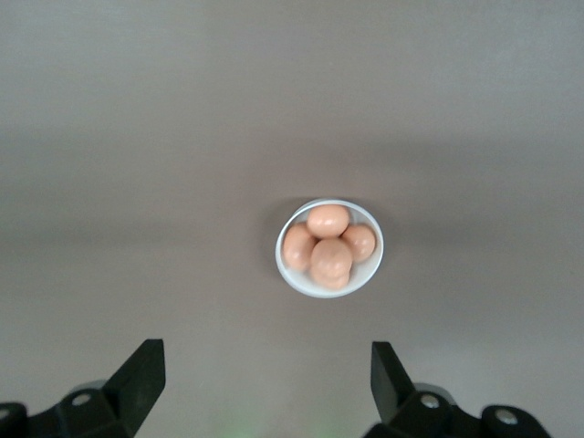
**Question:** in camera coordinates (x right, y up, z backward), what is the position of the brown egg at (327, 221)? use inches.
**Answer:** (1.4, 0.0, -14.8)

